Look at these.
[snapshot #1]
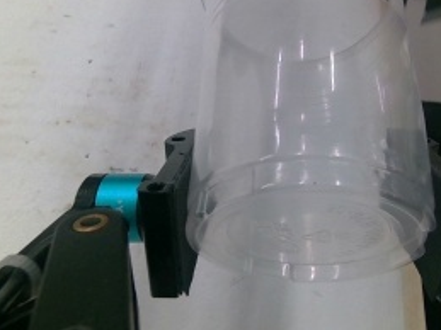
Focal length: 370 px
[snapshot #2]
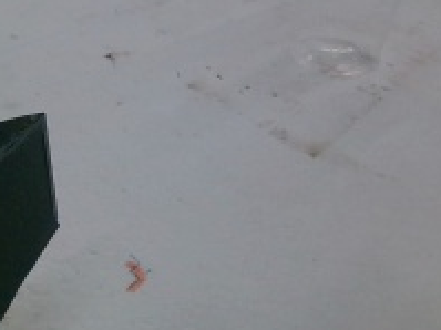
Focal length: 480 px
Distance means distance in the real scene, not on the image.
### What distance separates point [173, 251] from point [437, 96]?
It's about 0.168 m.

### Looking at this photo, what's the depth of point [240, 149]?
It's 0.202 m away.

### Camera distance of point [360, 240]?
It's about 0.170 m away.

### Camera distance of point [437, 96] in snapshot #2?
Approximately 0.248 m.

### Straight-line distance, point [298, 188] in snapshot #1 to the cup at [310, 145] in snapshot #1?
I get 0.008 m.

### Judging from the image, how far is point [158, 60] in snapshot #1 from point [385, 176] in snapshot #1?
Roughly 0.212 m.

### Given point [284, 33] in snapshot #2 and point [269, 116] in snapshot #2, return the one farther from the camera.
Point [284, 33] in snapshot #2 is deeper.

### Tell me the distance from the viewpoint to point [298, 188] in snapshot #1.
About 0.064 m.

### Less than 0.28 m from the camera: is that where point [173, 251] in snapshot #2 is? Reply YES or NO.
YES

